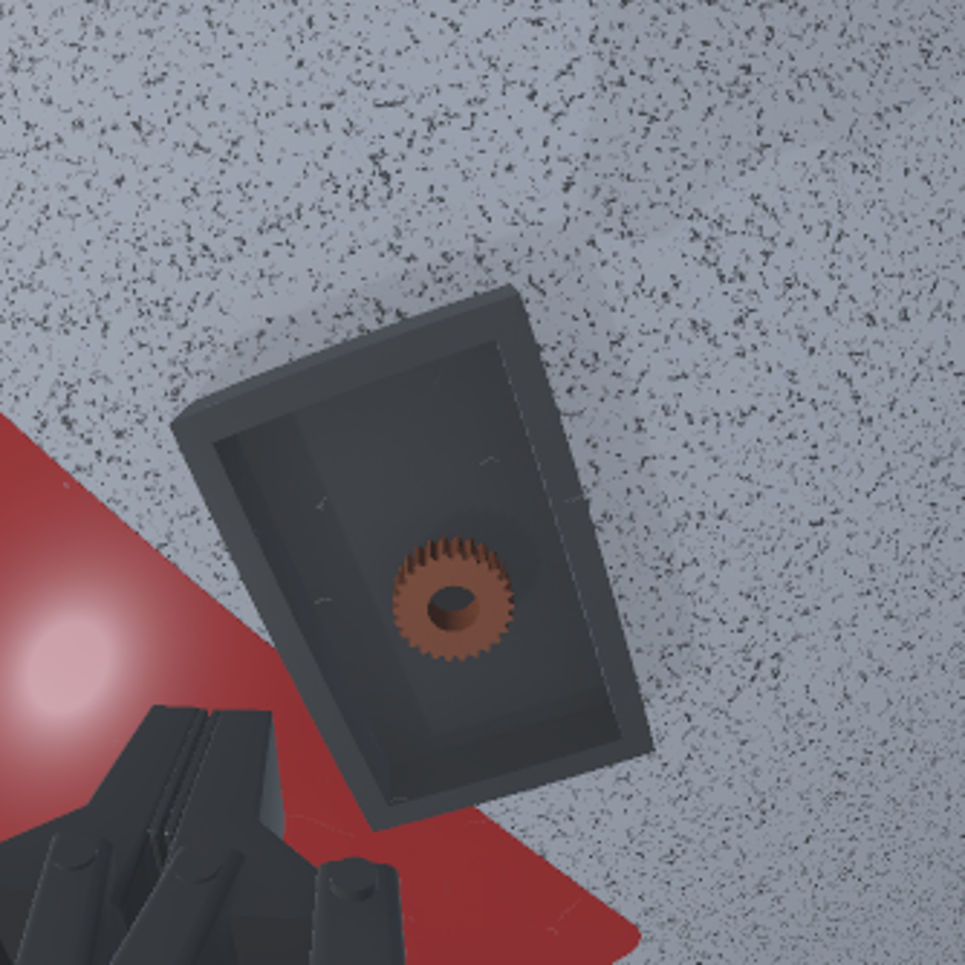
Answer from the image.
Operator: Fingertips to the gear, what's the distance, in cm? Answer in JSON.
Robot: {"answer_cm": 9.4}
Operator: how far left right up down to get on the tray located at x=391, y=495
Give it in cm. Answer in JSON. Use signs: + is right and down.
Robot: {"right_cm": 1.8, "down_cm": -0.4}
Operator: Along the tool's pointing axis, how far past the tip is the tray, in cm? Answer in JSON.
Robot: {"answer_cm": 9.0}
